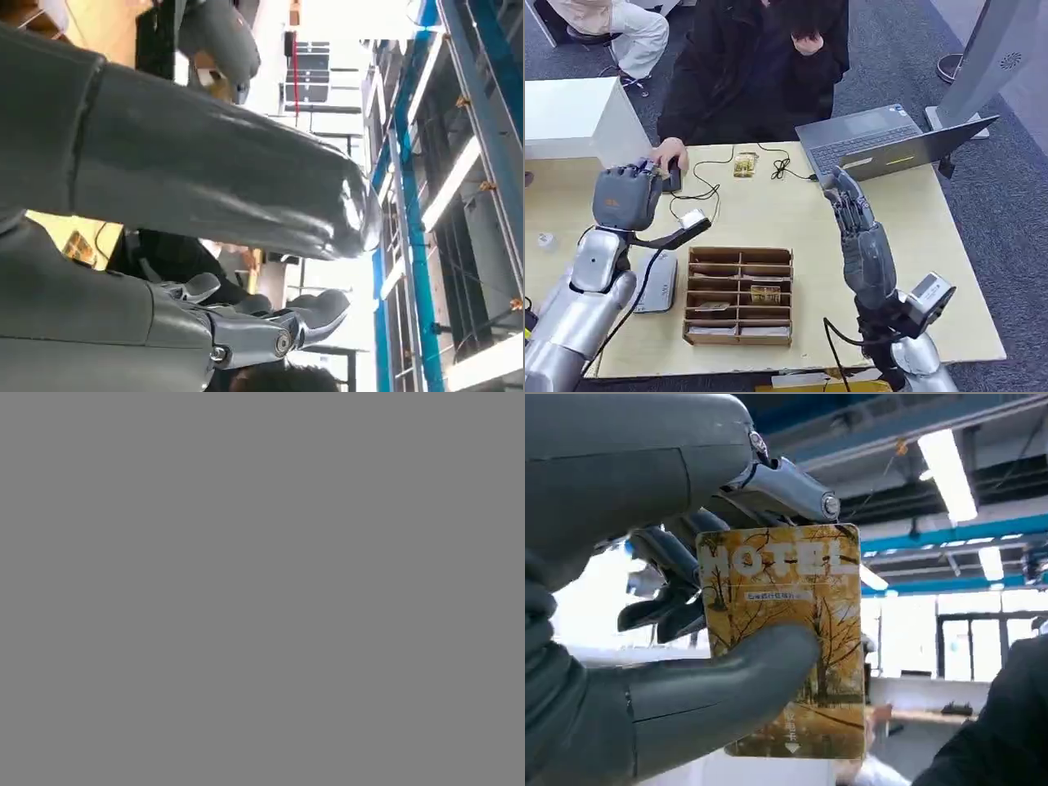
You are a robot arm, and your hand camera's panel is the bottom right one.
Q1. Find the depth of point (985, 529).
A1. 3.501 m

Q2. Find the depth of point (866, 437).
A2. 2.323 m

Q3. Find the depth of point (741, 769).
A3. 0.289 m

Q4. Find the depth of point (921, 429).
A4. 2.113 m

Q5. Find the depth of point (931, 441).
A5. 2.165 m

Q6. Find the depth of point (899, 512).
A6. 3.450 m

